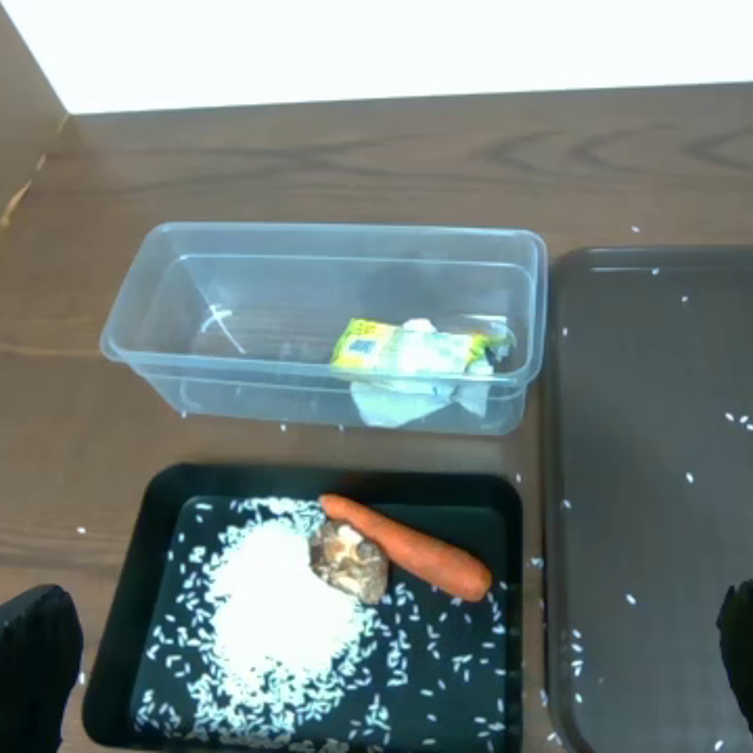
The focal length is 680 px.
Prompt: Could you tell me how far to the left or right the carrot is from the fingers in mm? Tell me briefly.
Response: Should be 11 millimeters to the right.

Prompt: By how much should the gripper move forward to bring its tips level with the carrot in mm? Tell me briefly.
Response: About 288 millimeters along the axis.

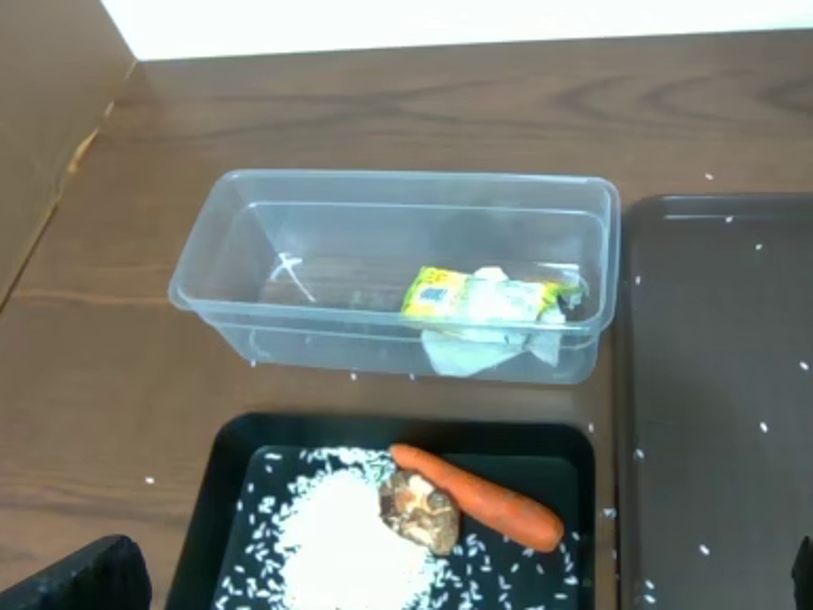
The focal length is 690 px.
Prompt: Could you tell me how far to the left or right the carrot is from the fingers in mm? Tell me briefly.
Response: Should be 11 millimeters to the right.

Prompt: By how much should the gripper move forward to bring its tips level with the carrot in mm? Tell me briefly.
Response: About 288 millimeters along the axis.

